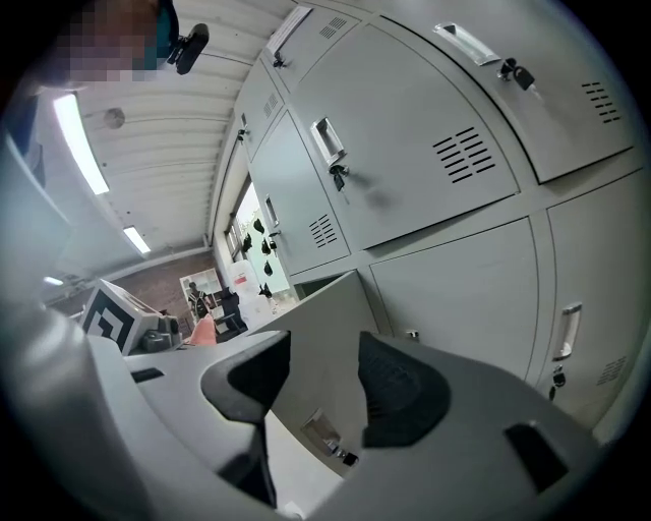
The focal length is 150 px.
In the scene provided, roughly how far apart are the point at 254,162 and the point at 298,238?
0.353 metres

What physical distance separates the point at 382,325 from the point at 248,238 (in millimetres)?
2802

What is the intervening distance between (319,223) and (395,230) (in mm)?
173

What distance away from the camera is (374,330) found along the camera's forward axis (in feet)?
0.987

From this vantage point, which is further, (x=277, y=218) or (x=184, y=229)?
(x=184, y=229)

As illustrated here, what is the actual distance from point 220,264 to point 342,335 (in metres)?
4.402

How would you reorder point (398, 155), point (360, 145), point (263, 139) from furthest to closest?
point (263, 139) → point (360, 145) → point (398, 155)

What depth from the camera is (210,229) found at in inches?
129.76

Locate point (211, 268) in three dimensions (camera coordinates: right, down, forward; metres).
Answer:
(-3.217, 0.307, 3.751)

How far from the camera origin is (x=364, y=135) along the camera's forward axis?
211mm

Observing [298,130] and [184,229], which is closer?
[298,130]

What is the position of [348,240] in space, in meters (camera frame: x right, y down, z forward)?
(0.047, -0.033, 0.303)

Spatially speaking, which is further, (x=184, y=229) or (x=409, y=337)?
(x=184, y=229)

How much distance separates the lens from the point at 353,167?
0.785 ft

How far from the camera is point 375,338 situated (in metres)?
0.082

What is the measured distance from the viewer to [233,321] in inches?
79.62

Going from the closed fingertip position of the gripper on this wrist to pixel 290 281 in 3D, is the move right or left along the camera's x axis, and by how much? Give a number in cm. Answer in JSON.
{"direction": "left", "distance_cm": 10.8}

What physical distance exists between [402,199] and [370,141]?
0.359ft

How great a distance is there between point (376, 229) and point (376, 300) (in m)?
0.143

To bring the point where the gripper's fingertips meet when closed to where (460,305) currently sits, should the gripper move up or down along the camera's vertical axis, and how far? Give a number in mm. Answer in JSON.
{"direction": "down", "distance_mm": 22}

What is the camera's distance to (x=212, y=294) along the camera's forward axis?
356.8 centimetres

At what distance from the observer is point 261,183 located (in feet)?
1.547

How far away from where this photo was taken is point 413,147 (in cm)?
17.2

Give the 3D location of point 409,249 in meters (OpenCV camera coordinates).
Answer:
(0.135, -0.012, 0.226)

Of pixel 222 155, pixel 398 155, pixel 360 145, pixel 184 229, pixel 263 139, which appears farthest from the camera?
pixel 184 229

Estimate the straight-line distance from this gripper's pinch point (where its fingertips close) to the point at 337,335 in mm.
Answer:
156

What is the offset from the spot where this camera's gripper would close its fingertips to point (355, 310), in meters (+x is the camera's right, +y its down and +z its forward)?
(0.065, 0.049, 0.173)
